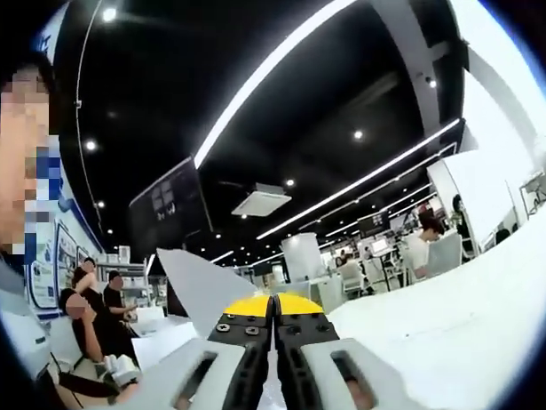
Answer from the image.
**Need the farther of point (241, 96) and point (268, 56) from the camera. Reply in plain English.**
In terms of distance to the camera, between point (241, 96) and point (268, 56) the larger belongs to point (241, 96).

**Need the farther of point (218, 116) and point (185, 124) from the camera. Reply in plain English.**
In terms of distance to the camera, between point (218, 116) and point (185, 124) the larger belongs to point (185, 124).

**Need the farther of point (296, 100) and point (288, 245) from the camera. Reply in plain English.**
In terms of distance to the camera, between point (296, 100) and point (288, 245) the larger belongs to point (288, 245).

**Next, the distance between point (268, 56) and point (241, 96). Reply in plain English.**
Measured point to point, point (268, 56) and point (241, 96) are 0.48 m apart.

